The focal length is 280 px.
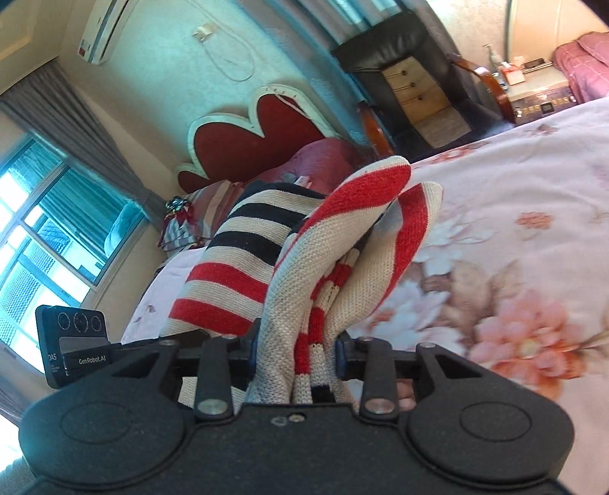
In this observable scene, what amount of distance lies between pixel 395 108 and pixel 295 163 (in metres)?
0.71

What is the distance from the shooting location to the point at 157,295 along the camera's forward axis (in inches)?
29.13

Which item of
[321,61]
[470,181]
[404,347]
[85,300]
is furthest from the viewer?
[85,300]

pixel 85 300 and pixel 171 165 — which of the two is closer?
pixel 85 300

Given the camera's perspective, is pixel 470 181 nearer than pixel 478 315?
No

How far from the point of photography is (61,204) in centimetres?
239.4

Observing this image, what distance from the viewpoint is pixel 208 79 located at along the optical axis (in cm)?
145.1

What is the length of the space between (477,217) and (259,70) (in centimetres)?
156.6

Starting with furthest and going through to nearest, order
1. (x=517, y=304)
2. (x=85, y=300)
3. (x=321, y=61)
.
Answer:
(x=85, y=300)
(x=321, y=61)
(x=517, y=304)

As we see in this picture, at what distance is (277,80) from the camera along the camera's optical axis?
4.510 feet

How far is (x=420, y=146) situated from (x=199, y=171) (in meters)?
1.64

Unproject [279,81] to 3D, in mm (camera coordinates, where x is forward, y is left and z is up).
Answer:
(1376, 108, 1011)

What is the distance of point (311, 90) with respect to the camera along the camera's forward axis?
4.496ft

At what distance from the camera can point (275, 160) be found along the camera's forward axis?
1755mm

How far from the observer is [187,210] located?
1640mm

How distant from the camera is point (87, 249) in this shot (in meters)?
2.62

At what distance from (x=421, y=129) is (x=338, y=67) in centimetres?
53.2

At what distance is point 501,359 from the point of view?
0.16 m

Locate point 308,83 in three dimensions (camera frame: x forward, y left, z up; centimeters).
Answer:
(133.3, -5.2, 96.7)

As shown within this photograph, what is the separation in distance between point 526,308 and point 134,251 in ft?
7.39

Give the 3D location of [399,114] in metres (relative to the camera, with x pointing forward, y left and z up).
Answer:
(1.039, -0.430, 0.623)

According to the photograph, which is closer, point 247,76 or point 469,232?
point 469,232

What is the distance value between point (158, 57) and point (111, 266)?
1.53m
